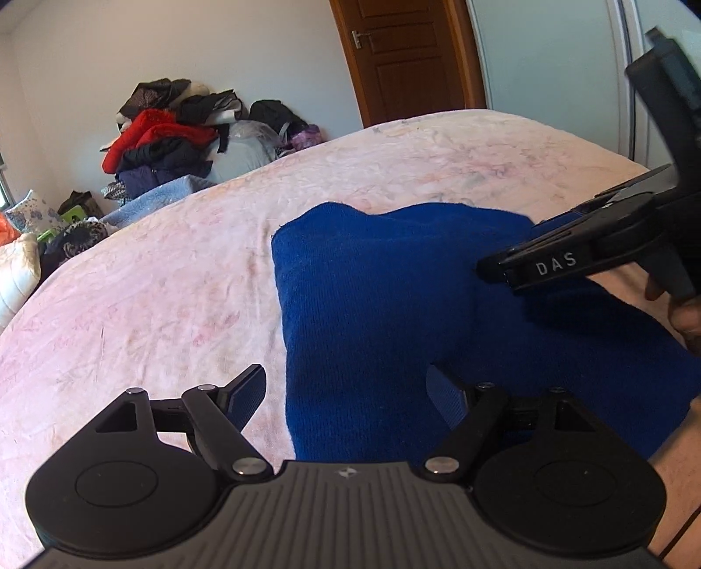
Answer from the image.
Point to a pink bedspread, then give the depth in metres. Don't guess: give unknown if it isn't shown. (154,307), 0.33 metres
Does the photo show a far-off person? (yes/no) no
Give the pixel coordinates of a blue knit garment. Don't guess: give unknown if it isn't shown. (394,307)
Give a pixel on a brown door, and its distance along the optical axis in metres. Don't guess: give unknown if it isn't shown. (408,57), 1.86 metres
